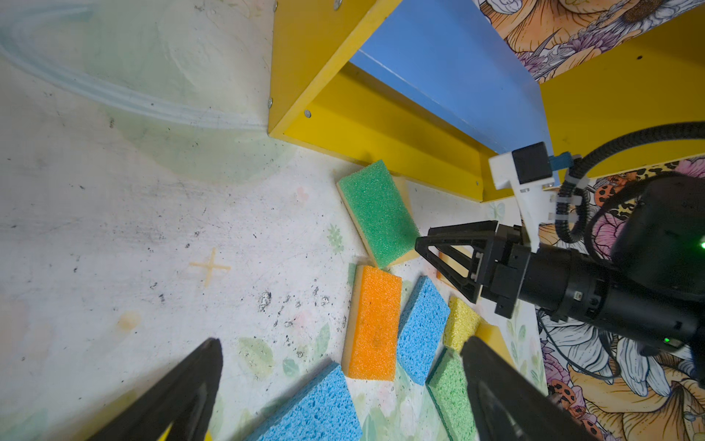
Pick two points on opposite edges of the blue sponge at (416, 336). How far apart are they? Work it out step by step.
Actual span ~ 12.3 cm
Edge pixels: (405, 371), (434, 286)
Span in the image = sqrt((434 - 405)**2 + (371 - 286)**2) = 90 px
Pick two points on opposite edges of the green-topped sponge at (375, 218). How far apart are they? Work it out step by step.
Actual span ~ 7.0 cm
Edge pixels: (356, 228), (404, 205)
Span in the image = sqrt((404 - 356)**2 + (228 - 205)**2) = 53 px
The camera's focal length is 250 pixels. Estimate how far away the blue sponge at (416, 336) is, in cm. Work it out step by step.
Depth = focal length * actual span / span in the image = 250 * 12.3 / 90 = 34.2 cm
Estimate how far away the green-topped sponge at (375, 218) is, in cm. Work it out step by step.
Depth = focal length * actual span / span in the image = 250 * 7.0 / 53 = 33.0 cm
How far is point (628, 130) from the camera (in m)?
0.393
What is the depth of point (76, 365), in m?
0.164
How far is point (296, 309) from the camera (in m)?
0.262
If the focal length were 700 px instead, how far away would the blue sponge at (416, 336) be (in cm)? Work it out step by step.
Depth = focal length * actual span / span in the image = 700 * 12.3 / 90 = 95.7 cm
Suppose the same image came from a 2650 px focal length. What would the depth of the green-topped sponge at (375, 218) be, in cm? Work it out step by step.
Depth = focal length * actual span / span in the image = 2650 * 7.0 / 53 = 350.0 cm
